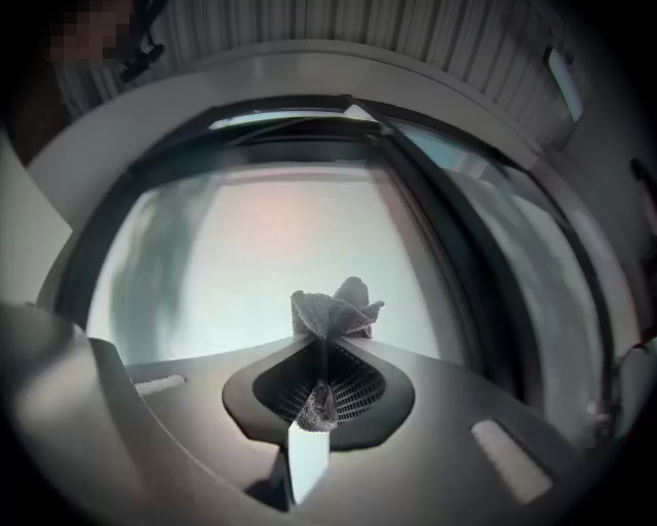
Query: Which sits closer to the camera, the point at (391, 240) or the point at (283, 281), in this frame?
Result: the point at (283, 281)
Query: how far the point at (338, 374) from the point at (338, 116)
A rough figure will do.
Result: 50 centimetres
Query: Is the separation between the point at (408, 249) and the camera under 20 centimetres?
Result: no
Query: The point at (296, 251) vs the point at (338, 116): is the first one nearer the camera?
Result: yes
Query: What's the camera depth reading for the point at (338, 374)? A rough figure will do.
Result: 9 centimetres
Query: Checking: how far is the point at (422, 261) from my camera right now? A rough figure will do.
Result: 22 centimetres
